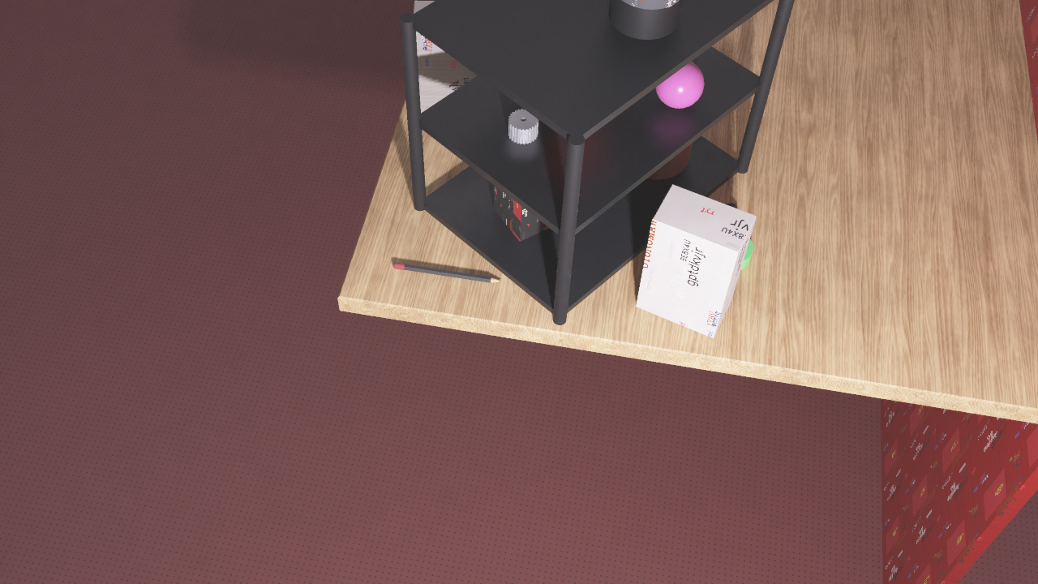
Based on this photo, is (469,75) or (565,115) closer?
(565,115)

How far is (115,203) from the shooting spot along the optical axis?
7.977 ft

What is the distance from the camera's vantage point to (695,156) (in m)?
1.503

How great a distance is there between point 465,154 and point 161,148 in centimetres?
144.7

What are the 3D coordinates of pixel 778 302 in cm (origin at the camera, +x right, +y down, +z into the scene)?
(31.3, 1.3, 137.6)

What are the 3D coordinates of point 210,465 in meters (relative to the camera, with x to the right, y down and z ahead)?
(-0.561, 0.316, 2.069)

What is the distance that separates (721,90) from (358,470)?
105.1 cm

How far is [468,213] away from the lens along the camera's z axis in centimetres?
143.4

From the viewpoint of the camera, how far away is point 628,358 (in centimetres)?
223.0

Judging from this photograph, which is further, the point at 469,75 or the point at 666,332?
the point at 469,75

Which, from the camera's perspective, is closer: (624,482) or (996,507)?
(996,507)

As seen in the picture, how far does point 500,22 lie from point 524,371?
1.093 m

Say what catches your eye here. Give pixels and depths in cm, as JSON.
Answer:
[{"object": "ball", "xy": [682, 87], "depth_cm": 130.2}, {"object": "pencil", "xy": [445, 272], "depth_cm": 138.1}]

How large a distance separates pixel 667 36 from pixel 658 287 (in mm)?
289

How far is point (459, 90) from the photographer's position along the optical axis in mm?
1354

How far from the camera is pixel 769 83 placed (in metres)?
1.371

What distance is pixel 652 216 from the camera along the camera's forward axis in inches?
56.63

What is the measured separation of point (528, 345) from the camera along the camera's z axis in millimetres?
2243
